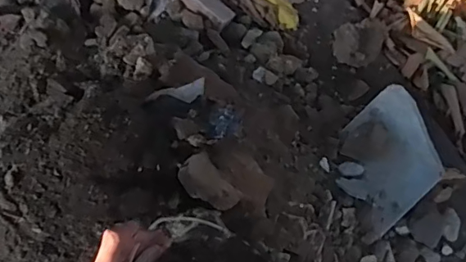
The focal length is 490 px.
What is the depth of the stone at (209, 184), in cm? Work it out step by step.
Edges: (186, 159), (229, 209)
Actual span: about 9.9 cm
Span in the image = sqrt((229 - 186)^2 + (209 - 159)^2) = 66 px
Distance = focal length * actual span / span in the image = 490 * 9.9 / 66 = 73.5 cm
